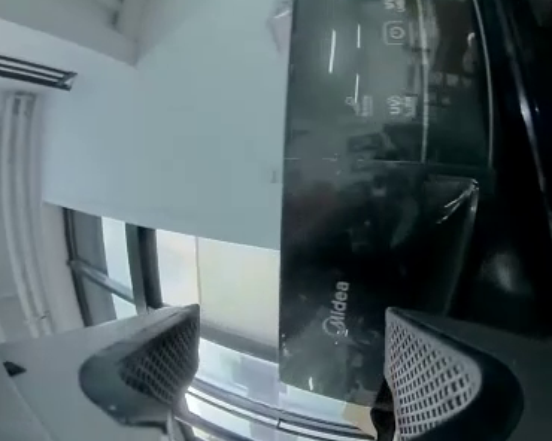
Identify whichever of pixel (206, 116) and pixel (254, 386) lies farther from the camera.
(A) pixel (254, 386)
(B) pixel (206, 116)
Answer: (A)
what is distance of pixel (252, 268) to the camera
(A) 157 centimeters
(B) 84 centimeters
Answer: (A)
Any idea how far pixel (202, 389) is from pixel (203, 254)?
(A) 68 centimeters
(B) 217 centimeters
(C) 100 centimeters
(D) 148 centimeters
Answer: (D)
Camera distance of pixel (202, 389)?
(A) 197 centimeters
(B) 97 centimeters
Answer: (A)
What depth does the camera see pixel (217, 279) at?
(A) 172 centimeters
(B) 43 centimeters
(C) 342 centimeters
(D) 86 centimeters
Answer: (A)
